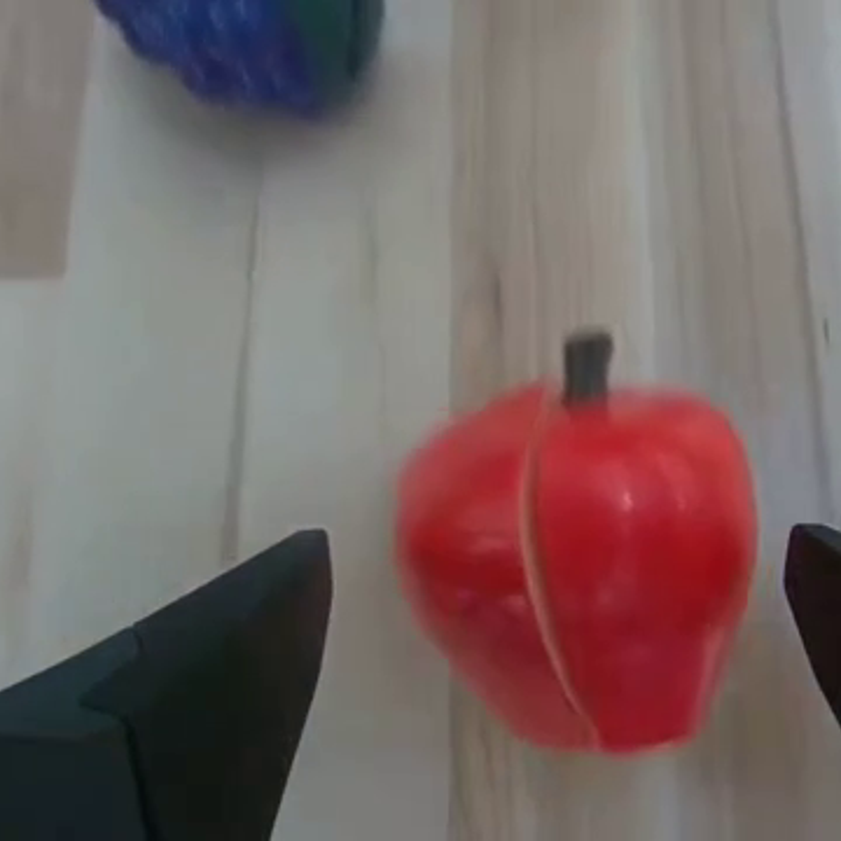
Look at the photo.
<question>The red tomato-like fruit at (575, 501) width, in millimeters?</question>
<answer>56 mm</answer>
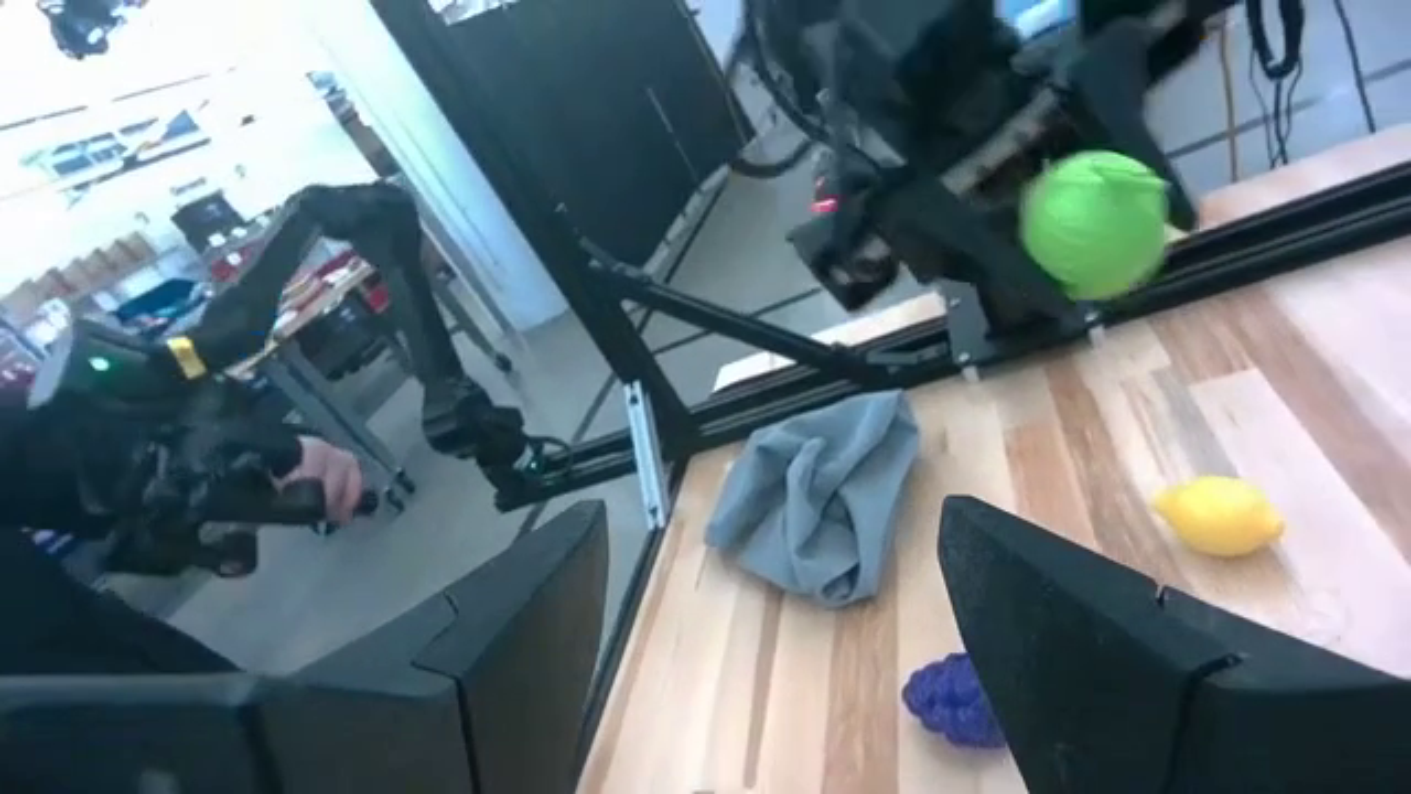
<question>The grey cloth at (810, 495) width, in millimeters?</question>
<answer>132 mm</answer>
